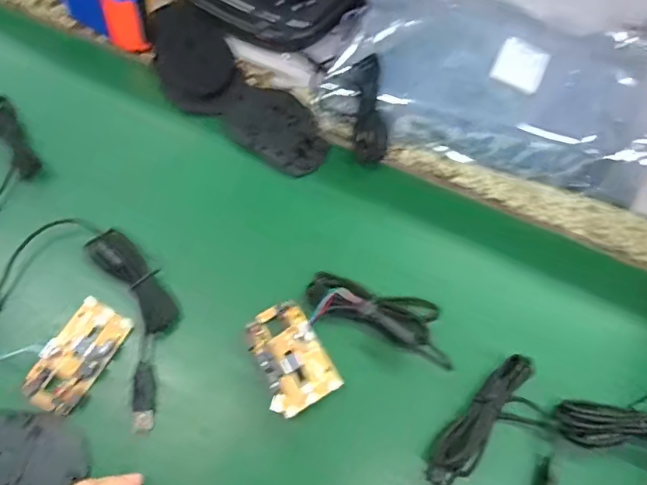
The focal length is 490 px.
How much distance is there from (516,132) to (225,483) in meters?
0.375

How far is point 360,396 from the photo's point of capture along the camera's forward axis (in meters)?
0.404

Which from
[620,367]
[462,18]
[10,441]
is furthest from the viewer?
[462,18]

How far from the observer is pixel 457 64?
0.459m

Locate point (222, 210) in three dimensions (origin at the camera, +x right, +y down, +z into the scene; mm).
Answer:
(-143, -46, 683)

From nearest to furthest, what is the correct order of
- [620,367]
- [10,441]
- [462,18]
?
[10,441] < [620,367] < [462,18]

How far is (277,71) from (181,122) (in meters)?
0.204

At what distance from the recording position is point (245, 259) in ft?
2.271

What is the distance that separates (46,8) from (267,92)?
283mm

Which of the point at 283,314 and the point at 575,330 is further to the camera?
the point at 575,330

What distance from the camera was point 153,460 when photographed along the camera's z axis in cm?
35.6

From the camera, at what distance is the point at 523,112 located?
445 mm

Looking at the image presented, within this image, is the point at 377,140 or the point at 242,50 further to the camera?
the point at 242,50

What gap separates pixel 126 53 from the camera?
49.3 centimetres

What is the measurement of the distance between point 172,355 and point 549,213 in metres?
0.504

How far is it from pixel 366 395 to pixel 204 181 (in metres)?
0.390

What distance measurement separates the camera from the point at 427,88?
45.2cm

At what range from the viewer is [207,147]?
2.141ft

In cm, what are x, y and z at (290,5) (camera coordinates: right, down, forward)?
(-3.4, -24.3, 48.3)

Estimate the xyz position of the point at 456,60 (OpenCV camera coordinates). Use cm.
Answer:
(12.5, -17.3, 46.1)

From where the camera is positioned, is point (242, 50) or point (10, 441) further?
point (242, 50)

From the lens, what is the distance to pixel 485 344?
0.476m

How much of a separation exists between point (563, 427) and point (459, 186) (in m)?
0.203
